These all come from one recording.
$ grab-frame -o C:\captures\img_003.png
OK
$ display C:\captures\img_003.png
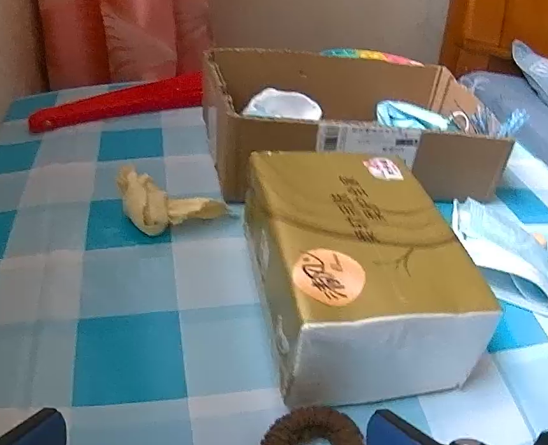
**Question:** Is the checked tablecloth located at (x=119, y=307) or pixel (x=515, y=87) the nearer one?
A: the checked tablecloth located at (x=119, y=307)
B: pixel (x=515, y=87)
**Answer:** A

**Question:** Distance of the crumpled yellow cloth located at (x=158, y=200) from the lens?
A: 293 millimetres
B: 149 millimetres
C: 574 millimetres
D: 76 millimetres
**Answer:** A

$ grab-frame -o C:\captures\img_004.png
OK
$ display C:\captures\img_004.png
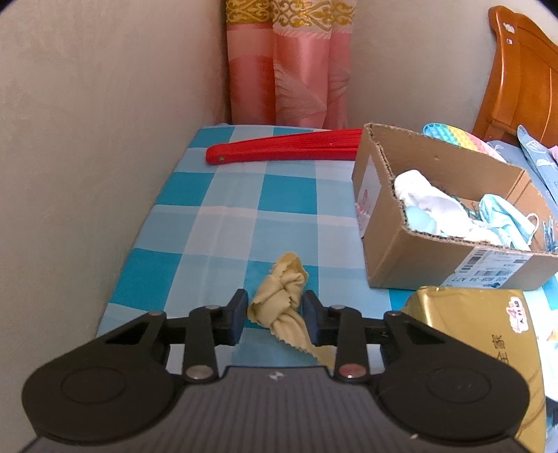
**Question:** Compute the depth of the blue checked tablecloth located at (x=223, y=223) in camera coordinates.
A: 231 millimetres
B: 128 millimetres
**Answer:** A

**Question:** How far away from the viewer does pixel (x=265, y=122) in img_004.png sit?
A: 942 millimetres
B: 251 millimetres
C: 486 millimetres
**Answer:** C

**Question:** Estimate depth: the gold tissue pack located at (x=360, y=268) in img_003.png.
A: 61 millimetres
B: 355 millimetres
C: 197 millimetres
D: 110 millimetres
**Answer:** C

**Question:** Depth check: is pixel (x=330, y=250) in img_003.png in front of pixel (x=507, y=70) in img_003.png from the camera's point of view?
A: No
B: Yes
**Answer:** B

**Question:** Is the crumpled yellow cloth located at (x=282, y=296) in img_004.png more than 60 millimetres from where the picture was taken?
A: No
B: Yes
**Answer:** B

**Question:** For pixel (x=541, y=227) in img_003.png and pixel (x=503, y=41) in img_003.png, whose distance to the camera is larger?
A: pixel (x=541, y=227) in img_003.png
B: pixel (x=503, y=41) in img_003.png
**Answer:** B

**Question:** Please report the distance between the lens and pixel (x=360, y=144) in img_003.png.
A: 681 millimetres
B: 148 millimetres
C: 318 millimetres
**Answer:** C

